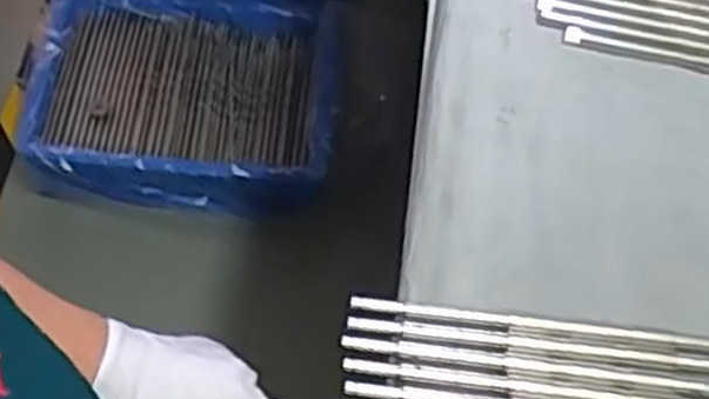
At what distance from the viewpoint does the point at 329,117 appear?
4.360 ft

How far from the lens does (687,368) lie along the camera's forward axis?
15.98 inches

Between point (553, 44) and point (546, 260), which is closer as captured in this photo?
point (546, 260)

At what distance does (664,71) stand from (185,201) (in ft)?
2.783

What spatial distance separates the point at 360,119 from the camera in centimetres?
139.0

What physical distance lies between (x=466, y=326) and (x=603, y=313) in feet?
0.207

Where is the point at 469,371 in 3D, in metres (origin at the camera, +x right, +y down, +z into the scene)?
(0.049, 0.073, 0.394)

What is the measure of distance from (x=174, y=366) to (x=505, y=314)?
17.4 centimetres

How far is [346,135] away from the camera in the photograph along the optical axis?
133.8cm

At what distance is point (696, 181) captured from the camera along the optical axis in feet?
1.533

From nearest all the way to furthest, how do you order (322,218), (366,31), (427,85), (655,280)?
(655,280) < (427,85) < (322,218) < (366,31)

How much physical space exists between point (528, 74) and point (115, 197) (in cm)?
87.8

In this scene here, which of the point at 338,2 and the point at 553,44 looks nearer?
the point at 553,44

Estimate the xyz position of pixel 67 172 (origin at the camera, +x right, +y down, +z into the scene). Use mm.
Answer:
(-386, -36, 1237)

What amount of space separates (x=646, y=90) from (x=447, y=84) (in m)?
0.111

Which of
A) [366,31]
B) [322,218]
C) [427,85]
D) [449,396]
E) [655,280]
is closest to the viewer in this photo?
[449,396]

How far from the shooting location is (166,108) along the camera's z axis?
4.282 feet

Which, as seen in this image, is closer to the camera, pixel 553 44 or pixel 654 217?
pixel 654 217

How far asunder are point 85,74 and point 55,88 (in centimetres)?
4.8

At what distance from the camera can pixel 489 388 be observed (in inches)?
15.40

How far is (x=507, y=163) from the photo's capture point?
0.465m

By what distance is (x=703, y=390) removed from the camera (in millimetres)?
402

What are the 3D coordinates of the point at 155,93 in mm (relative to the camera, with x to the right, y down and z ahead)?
(-282, -150, 1309)
